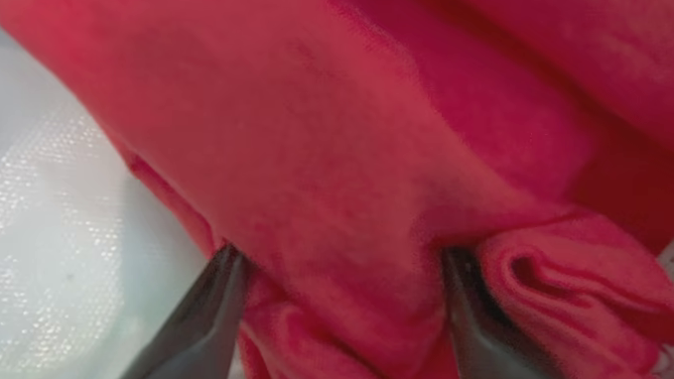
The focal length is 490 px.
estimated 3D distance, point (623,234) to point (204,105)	0.079 metres
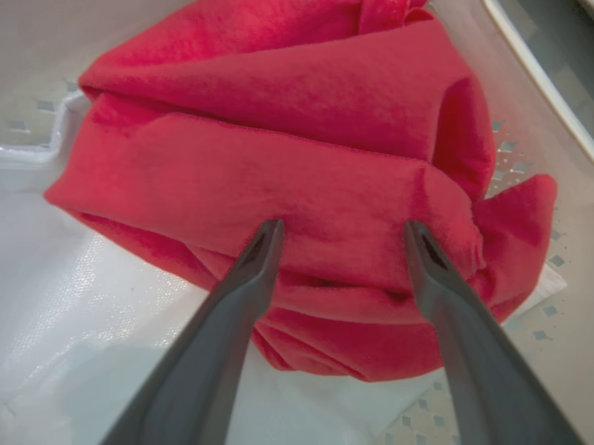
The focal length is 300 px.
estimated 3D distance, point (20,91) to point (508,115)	0.194 metres
